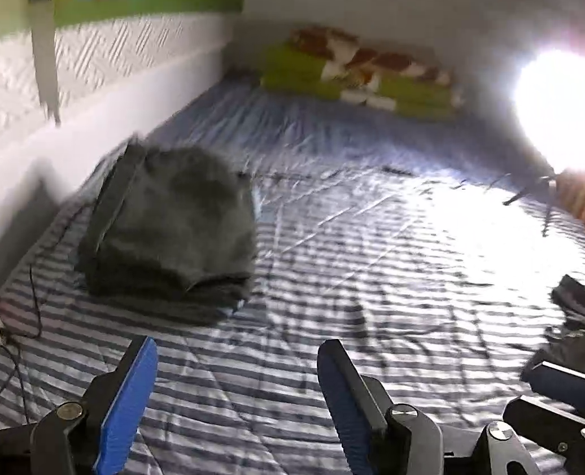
(1) Figure out whether the point at (201,388) or the point at (12,437) is nearer the camera.
a: the point at (12,437)
b: the point at (201,388)
Solution: a
(2) For this image, determine the depth of the point at (242,147).
a: 535 mm
b: 304 mm
c: 1652 mm
d: 940 mm
Solution: d
(3) Quick one: depth of the point at (440,134)?
a: 2504 mm
b: 633 mm
c: 1259 mm
d: 4980 mm
Solution: c
(4) What's the z-distance of the point at (183,245) from the camera?
a: 208 mm
b: 452 mm
Solution: b
